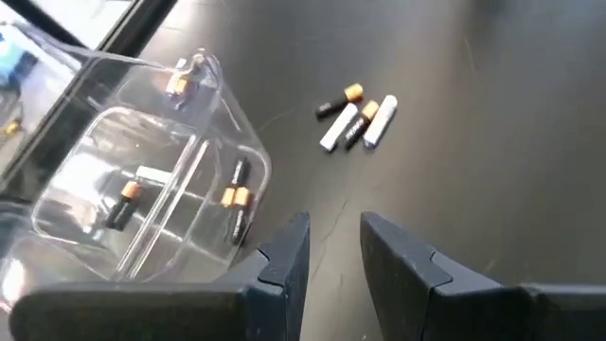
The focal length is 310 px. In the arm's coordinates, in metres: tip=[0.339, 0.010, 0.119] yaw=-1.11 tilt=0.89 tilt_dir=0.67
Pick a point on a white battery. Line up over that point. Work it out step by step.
White battery: at (383, 116)
Spot straight below the gripper: (363, 283)
Offset right in the picture ~ 0.029 m
Offset up in the picture ~ 0.122 m
Picture right, in the arm's axes = (cos(yaw), sin(yaw)) = (cos(-1.11), sin(-1.11)) = (0.445, -0.896)
Picture up, in the arm's axes = (-sin(yaw), cos(yaw)) = (0.896, 0.445)
Move = offset right * picture right + offset up * picture up = 0.029 * (0.445, -0.896) + 0.122 * (0.896, 0.445) = (0.122, 0.028) m
Goal = tip + move = (0.339, 0.010) + (0.122, 0.028) = (0.461, 0.038) m
Distance to move = sqrt(0.122**2 + 0.028**2) = 0.125 m
Lined up already (within 0.02 m)? 0.125 >= 0.02, so no
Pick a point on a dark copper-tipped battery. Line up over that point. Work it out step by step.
Dark copper-tipped battery: at (331, 107)
Spot straight below the gripper: (363, 283)
Offset right in the picture ~ -0.012 m
Offset up in the picture ~ 0.141 m
Picture right, in the arm's axes = (cos(yaw), sin(yaw)) = (cos(-1.11), sin(-1.11)) = (0.445, -0.896)
Picture up, in the arm's axes = (-sin(yaw), cos(yaw)) = (0.896, 0.445)
Move = offset right * picture right + offset up * picture up = -0.012 * (0.445, -0.896) + 0.141 * (0.896, 0.445) = (0.121, 0.073) m
Goal = tip + move = (0.339, 0.010) + (0.121, 0.073) = (0.460, 0.083) m
Distance to move = sqrt(0.121**2 + 0.073**2) = 0.141 m
Lined up already (within 0.02 m)? 0.141 >= 0.02, so no
